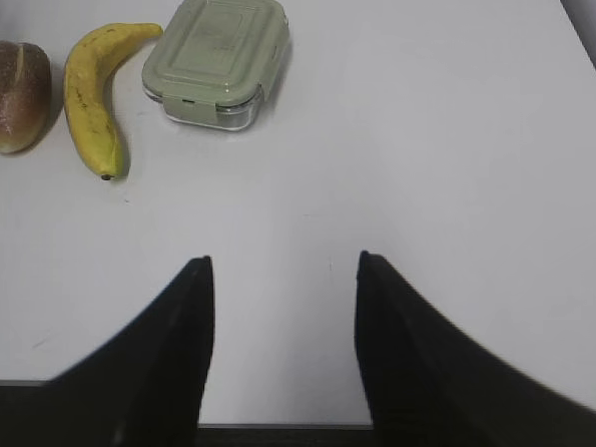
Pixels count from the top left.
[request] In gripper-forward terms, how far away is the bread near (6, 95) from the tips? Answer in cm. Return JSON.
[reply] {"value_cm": 30.9}
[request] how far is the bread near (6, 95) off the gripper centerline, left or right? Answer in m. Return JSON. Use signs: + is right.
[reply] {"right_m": -0.223}
